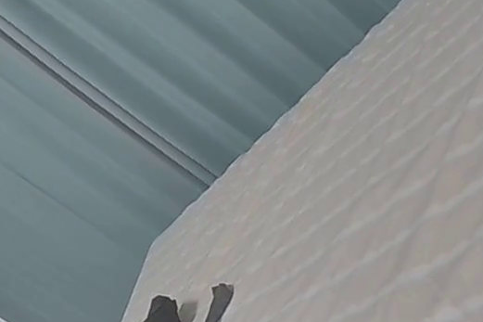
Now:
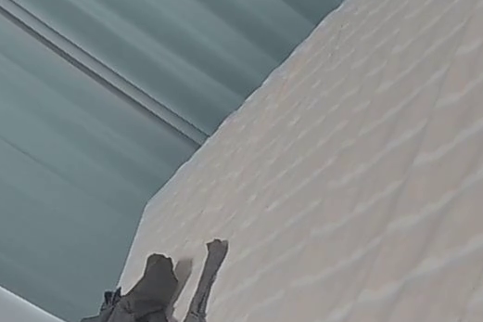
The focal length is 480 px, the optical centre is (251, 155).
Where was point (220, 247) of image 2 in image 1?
[225, 291]
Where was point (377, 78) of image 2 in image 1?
[386, 128]
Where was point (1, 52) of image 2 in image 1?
[13, 86]
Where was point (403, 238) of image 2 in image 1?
[410, 291]
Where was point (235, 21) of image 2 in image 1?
[245, 65]
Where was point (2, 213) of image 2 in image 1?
[6, 245]
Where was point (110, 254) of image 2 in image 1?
[114, 293]
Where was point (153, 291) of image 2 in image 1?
out of view
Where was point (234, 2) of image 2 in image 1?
[245, 45]
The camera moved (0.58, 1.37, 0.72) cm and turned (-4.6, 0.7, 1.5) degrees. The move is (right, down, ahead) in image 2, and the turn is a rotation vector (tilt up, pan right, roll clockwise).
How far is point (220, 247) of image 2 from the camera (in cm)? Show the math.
Same point in image 1: (225, 291)
Lens distortion: small
Corrected for the turn = (225, 291) rotated by (4.6, -0.7, -1.5) degrees = (223, 251)
Shift in y = 251 - 247 = 4 px, too small to triangulate
Estimated depth ~ 95.8 cm
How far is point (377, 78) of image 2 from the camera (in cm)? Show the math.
Same point in image 1: (386, 128)
Lens distortion: small
Corrected for the turn = (386, 128) rotated by (4.6, -0.7, -1.5) degrees = (379, 86)
Shift in y = 86 - 78 = 8 px, too small to triangulate
Estimated depth ~ 82.6 cm
